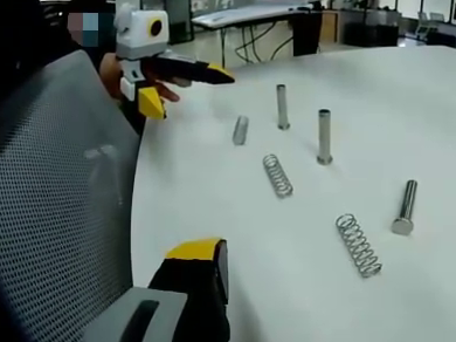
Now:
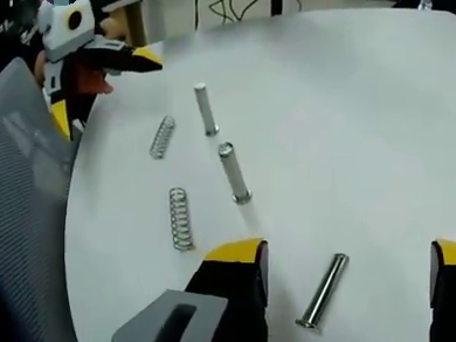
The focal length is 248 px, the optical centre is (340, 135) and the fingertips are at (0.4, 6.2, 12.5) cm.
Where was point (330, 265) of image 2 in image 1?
[406, 187]
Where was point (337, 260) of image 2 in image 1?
[410, 184]
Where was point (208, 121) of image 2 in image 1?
[282, 116]
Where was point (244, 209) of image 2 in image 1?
[329, 167]
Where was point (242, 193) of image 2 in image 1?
[327, 156]
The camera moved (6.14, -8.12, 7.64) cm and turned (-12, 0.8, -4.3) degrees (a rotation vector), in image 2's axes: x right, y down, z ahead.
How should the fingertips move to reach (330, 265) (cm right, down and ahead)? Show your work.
Match in image 1: (406, 187)
Lens distortion: too large to triangulate
Depth by eye ≈ 15.2 cm
Right of the camera ≈ -0.7 cm
Down from the camera ≈ 8.8 cm
Offset = (right, down, depth) − fingertips = (-0.7, 8.8, 15.2) − (0.4, 6.2, 12.5) = (-1.1, 2.6, 2.7) cm
Between the fingers? no
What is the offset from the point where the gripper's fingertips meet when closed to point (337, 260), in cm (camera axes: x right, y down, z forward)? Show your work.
Match in image 1: (410, 184)
Lens distortion: noticeable, but triangulation still works here
Without the rotation = (410, 184) rotated by (12, -0.8, 4.3) degrees = (403, 136)
Disparity in y = 136 − 260 = -124 px
Pixels from centre = 136 − 135 = 1 px
Depth = (focal length × move down − pixels from centre × move ahead) / disparity = (248 × (-8.12) − 1 × 7.64) / (-124) = (-2013.76 − 7.64) / (-124) = -2021.4 / (-124) = 16.3 cm
Right of the camera ≈ -0.2 cm
Down from the camera ≈ 9.0 cm
Offset = (right, down, depth) − fingertips = (-0.2, 9.0, 16.3) − (0.4, 6.2, 12.5) = (-0.6, 2.8, 3.8) cm
Between the fingers? no
